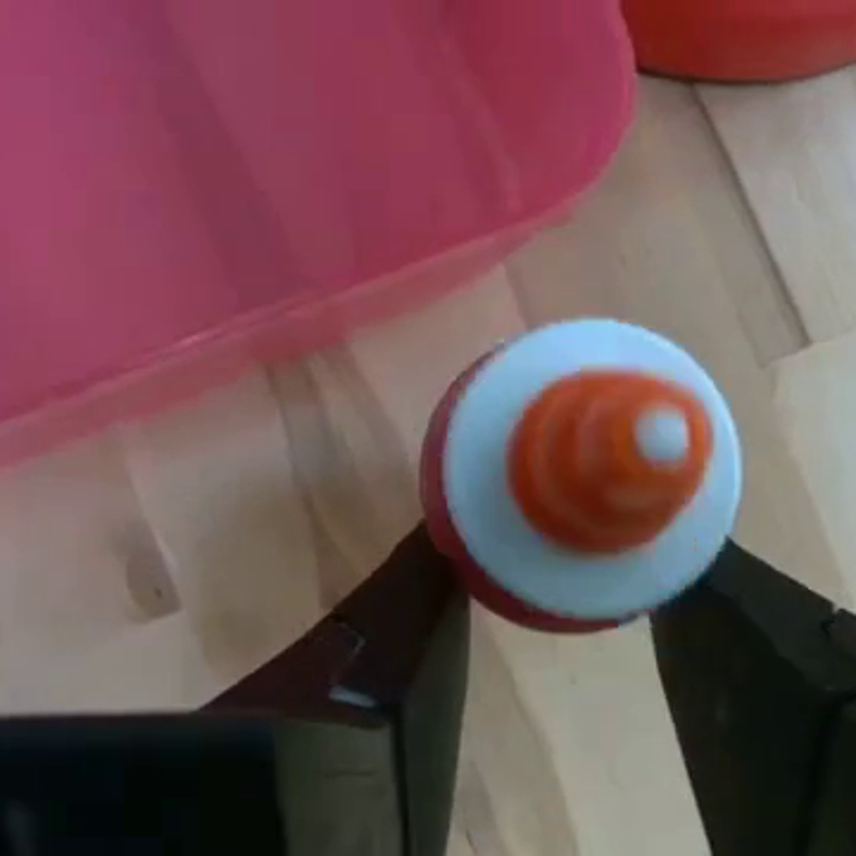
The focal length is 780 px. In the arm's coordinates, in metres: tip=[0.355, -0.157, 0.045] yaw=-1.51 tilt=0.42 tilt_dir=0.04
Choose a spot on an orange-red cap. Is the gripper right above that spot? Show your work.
Orange-red cap: pixel (581, 471)
Going straight down, the gripper lands at: (573, 557)
Error right in the picture ~ -0.003 m
Error up in the picture ~ 0.012 m
Picture right, in the arm's axes = (cos(yaw), sin(yaw)) = (cos(-1.51), sin(-1.51)) = (0.061, -0.998)
Picture up, in the arm's axes = (-sin(yaw), cos(yaw)) = (0.998, 0.061)
Move = error right * picture right + error up * picture up = -0.003 * (0.061, -0.998) + 0.012 * (0.998, 0.061) = (0.012, 0.004) m
Goal = tip + move = (0.355, -0.157) + (0.012, 0.004) = (0.367, -0.153) m
Distance to move = sqrt(0.012**2 + 0.004**2) = 0.013 m
Lined up (within 0.02 m)? 0.013 < 0.02, so yes
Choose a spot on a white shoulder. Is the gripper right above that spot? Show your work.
White shoulder: pixel (495, 507)
Going straight down, the gripper lands at: (573, 557)
Error right in the picture ~ -0.010 m
Error up in the picture ~ 0.009 m
Picture right, in the arm's axes = (cos(yaw), sin(yaw)) = (cos(-1.51), sin(-1.51)) = (0.061, -0.998)
Picture up, in the arm's axes = (-sin(yaw), cos(yaw)) = (0.998, 0.061)
Move = error right * picture right + error up * picture up = -0.010 * (0.061, -0.998) + 0.009 * (0.998, 0.061) = (0.008, 0.011) m
Goal = tip + move = (0.355, -0.157) + (0.008, 0.011) = (0.363, -0.146) m
Distance to move = sqrt(0.008**2 + 0.011**2) = 0.014 m
Lined up (within 0.02 m)? 0.014 < 0.02, so yes
